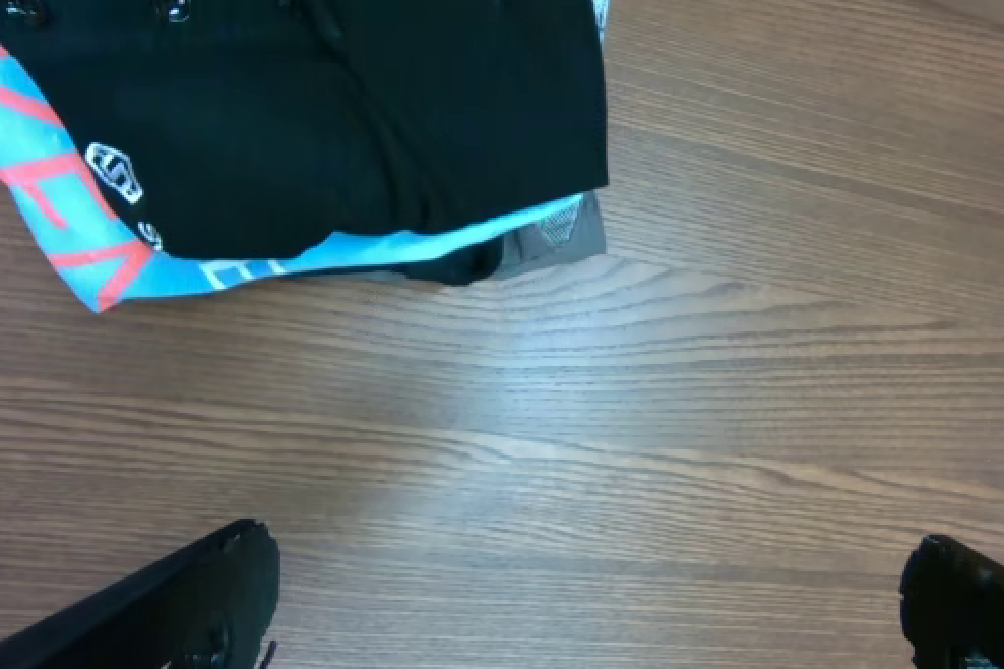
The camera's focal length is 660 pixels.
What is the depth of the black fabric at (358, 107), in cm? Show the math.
Actual span ≈ 20.0 cm
Opposite edges: (55, 107), (604, 107)
Span in pixels = 604 - 55 = 549 px
Depth = focal length * actual span / span in pixels = 660 * 20.0 / 549 = 24.0 cm
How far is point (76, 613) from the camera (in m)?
0.065
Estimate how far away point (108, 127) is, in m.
0.224
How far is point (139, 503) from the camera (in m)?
0.346
